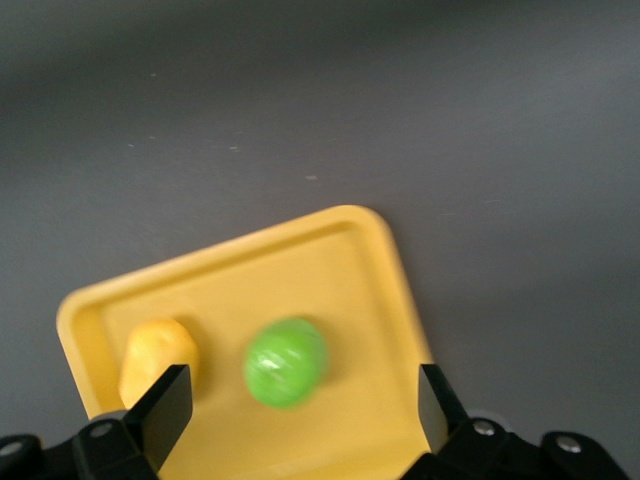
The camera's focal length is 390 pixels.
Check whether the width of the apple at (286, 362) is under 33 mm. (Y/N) N.
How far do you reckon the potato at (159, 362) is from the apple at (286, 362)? 116 mm.
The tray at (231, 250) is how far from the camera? 354 mm.
